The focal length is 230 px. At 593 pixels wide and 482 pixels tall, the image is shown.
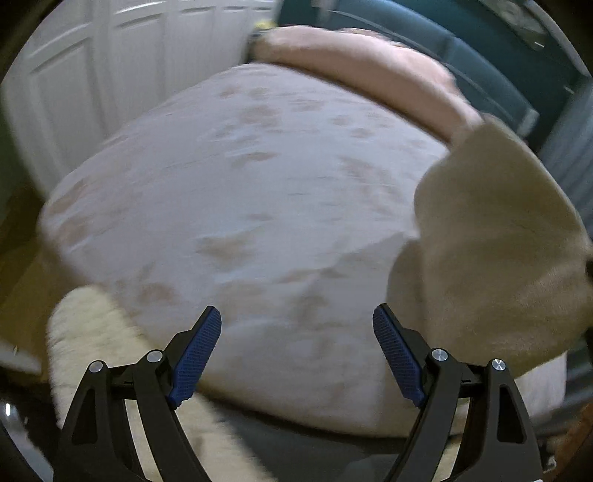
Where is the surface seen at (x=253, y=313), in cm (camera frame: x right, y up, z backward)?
(-4.7, -6.9, -23.3)

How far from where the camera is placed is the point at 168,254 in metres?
0.237

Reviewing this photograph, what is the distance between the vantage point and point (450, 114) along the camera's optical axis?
623 mm

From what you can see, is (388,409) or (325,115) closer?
(388,409)

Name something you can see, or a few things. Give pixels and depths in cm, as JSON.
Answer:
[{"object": "bed", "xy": [259, 193], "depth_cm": 31.7}]

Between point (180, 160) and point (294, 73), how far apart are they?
628 mm

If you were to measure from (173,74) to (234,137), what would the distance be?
3.545ft

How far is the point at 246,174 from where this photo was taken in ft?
1.079

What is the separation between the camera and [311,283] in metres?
0.268

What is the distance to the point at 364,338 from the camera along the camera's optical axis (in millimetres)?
249

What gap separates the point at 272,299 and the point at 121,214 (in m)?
0.234

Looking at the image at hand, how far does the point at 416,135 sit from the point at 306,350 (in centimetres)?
75.8

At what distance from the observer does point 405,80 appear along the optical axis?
23.76 inches

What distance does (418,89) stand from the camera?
0.607 m

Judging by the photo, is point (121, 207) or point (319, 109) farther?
point (319, 109)

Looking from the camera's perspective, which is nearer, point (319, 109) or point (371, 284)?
point (371, 284)

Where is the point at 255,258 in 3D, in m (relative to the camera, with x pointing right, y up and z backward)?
(-0.049, -0.012, -0.265)

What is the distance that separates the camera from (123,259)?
21.5 centimetres
